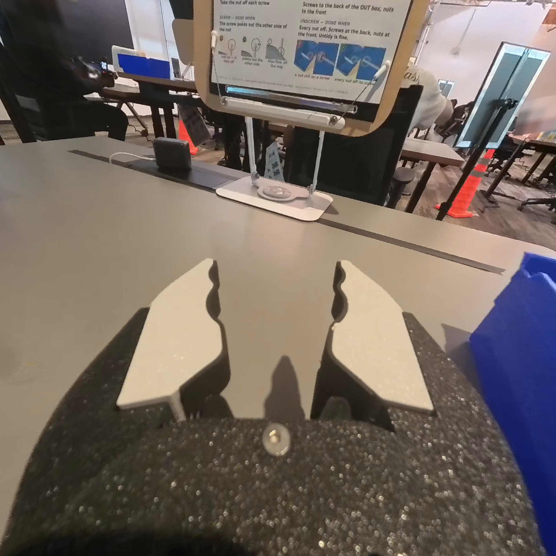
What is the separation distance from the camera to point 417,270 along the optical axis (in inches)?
13.65

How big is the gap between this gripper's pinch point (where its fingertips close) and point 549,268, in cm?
23.2

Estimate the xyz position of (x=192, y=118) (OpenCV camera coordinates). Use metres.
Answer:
(-0.923, -1.715, 2.509)

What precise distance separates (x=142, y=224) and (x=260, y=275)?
210mm

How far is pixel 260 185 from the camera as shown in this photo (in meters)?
0.539

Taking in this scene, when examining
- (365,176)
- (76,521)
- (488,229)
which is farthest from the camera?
(488,229)

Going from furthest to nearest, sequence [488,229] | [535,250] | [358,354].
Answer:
[488,229], [535,250], [358,354]

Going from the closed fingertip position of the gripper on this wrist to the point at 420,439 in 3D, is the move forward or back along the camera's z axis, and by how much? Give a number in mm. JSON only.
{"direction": "back", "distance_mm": 90}

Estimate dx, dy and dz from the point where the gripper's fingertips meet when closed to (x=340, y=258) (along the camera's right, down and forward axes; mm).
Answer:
(93, -20, 204)

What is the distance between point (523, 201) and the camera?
3447mm

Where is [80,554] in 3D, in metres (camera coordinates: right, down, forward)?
(-0.030, 0.042, 0.036)

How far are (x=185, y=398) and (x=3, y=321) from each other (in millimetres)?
259

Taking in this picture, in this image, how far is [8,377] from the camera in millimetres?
170

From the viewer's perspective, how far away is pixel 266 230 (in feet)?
1.272

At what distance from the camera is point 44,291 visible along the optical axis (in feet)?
0.774

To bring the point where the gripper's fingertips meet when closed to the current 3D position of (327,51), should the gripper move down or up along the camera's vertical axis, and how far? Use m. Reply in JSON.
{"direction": "up", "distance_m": 0.313}

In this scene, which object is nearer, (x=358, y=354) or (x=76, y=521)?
(x=76, y=521)

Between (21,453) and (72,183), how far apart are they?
0.479 meters

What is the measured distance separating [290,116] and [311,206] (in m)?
0.163

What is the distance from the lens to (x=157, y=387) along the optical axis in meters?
0.062

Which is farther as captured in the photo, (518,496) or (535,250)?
(535,250)

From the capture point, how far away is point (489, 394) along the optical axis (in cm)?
19.6

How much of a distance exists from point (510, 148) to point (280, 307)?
17.826ft

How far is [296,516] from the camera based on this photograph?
39 mm

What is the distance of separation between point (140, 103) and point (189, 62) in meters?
0.617

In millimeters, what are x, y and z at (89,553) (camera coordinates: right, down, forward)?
(-29, 42, 36)
